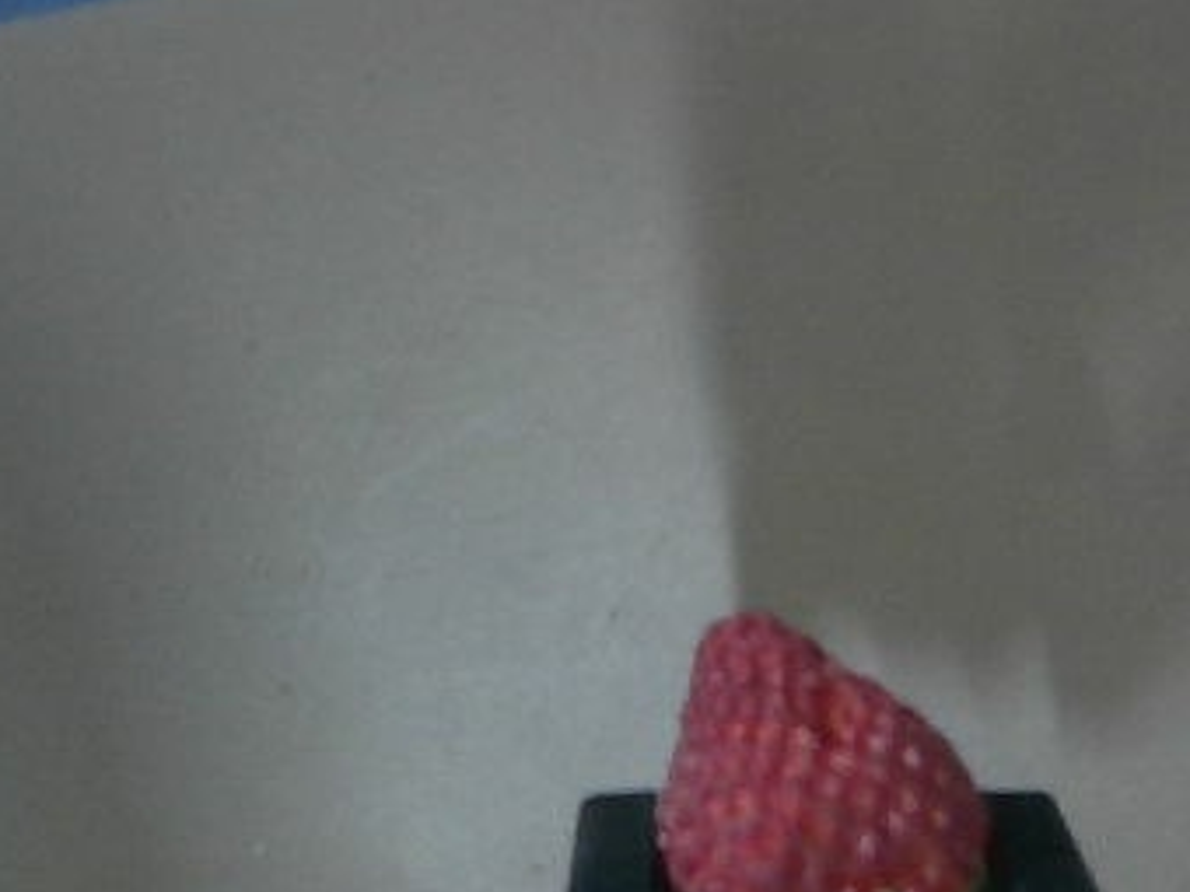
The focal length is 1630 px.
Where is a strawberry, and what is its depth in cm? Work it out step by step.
Pixel: (817, 809)
Edge pixels: (659, 844), (984, 828)
Size in pixels = sqrt((984 - 659)^2 + (844 - 828)^2) = 325 px
Physical size ≈ 2.7 cm
Distance from the camera = focal length * physical size / size in pixels = 1630 * 2.7 / 325 = 13.5 cm
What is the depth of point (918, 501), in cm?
17.2
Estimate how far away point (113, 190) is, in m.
0.18
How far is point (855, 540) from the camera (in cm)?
17.4
